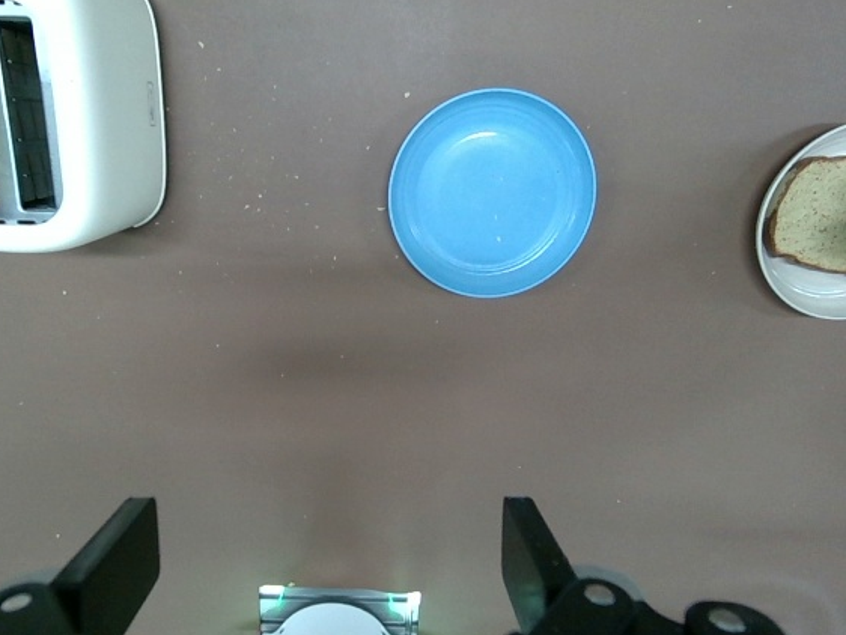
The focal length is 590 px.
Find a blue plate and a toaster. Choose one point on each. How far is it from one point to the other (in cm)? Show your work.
Blue plate: at (492, 173), depth ~ 56.3 cm
Toaster: at (57, 26), depth ~ 38.6 cm
Offset in the image plane ~ 33.3 cm
Depth offset = 56.3 - 38.6 = 17.7 cm
Straight-line distance = sqrt(offset in the image plane**2 + depth offset**2) = sqrt(33.3**2 + 17.7**2) = 37.7 cm
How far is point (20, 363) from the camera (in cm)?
62.4
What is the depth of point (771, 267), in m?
0.583
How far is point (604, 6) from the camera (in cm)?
53.0
